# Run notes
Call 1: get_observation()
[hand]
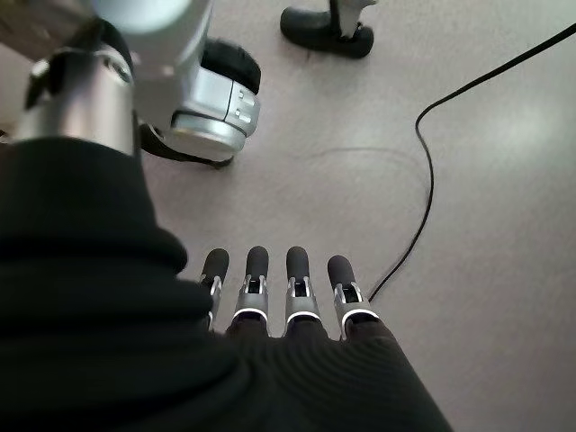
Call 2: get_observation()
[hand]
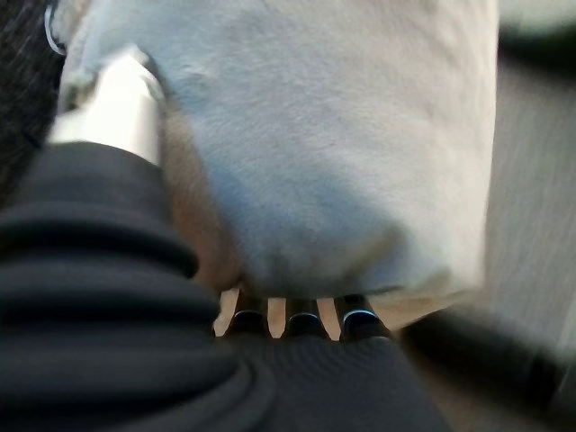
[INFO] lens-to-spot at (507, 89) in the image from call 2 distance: 30.0 centimeters
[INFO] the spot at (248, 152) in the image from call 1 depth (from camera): 57.9 centimeters
